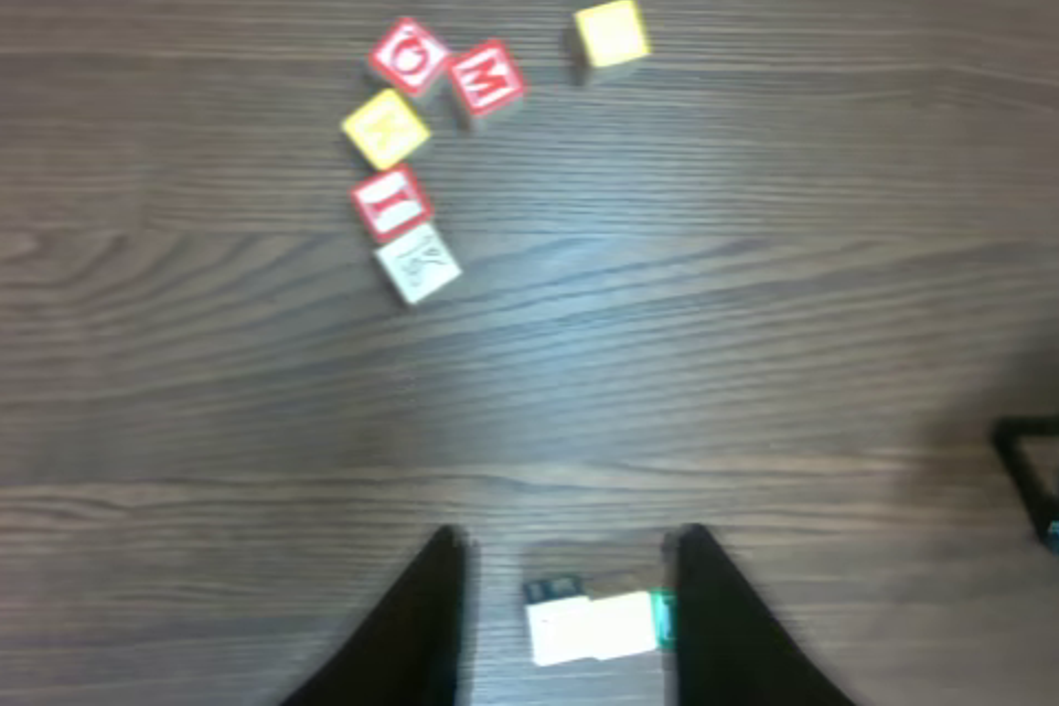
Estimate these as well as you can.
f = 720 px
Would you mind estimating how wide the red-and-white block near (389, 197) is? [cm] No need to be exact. Roughly 3cm
